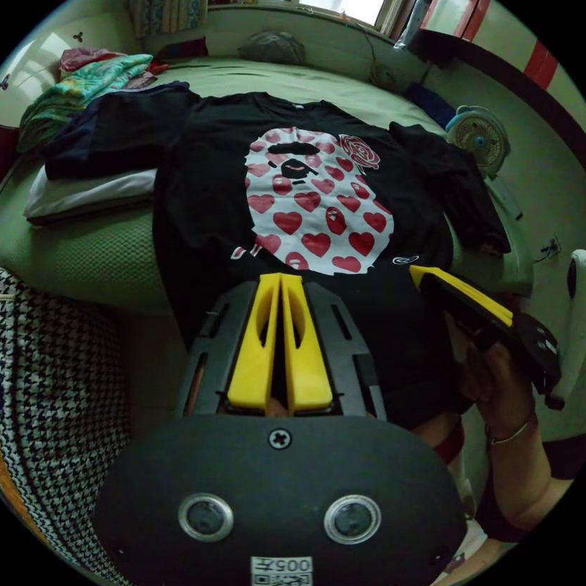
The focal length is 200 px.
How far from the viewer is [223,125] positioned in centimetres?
28.6

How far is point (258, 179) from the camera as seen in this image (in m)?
0.27

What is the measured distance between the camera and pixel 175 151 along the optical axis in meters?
0.22

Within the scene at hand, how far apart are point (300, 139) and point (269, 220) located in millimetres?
216

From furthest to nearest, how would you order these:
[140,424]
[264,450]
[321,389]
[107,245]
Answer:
[140,424], [107,245], [321,389], [264,450]

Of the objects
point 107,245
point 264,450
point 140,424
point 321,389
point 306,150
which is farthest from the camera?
point 140,424

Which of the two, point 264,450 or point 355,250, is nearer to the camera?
point 264,450

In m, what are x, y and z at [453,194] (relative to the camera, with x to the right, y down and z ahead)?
(0.344, -0.204, 0.312)

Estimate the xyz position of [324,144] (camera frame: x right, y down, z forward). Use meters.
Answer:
(0.064, -0.284, 0.319)

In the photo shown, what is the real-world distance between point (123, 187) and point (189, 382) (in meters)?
0.29

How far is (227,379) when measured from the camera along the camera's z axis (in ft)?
0.22

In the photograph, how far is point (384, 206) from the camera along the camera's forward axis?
29.6 centimetres

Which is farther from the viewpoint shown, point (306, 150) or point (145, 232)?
point (306, 150)

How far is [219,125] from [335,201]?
27.2cm

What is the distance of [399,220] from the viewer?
11.43 inches

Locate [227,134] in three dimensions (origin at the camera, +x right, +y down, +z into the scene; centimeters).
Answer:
(-11.7, -29.0, 28.4)

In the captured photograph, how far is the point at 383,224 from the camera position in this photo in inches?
11.04

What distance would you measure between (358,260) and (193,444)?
0.27m

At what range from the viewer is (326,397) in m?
0.07

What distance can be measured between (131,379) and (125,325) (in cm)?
17.9

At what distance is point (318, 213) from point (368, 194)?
114 mm

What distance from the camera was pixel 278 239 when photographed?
249 mm

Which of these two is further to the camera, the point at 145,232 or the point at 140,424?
the point at 140,424
